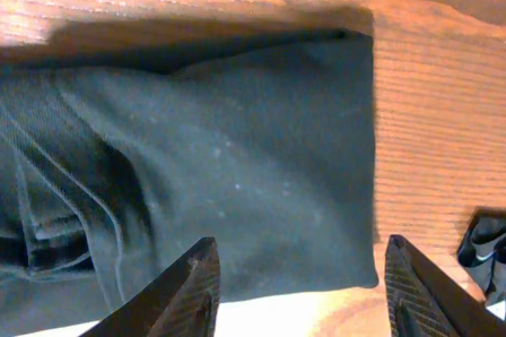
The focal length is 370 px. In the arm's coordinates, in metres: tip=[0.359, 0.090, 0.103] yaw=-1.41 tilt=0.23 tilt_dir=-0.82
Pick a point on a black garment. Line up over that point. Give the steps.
Black garment: at (114, 162)
Going straight down, the gripper lands at: (263, 141)
Offset right in the picture ≈ -0.077 m
Offset up in the picture ≈ -0.011 m
Picture right, in the arm's axes = (cos(yaw), sin(yaw)) = (cos(-1.41), sin(-1.41)) = (0.160, -0.987)
Picture up, in the arm's axes = (-sin(yaw), cos(yaw)) = (0.987, 0.160)
Move = offset right × picture right + offset up × picture up = -0.077 × (0.160, -0.987) + (-0.011) × (0.987, 0.160) = (-0.023, 0.074) m
Goal = tip + move = (0.359, 0.090) + (-0.023, 0.074) = (0.336, 0.164) m
Distance to move = √((-0.023)² + 0.074²) = 0.077 m
Already lined up (within 0.02 m)? 0.077 ≥ 0.02, so no
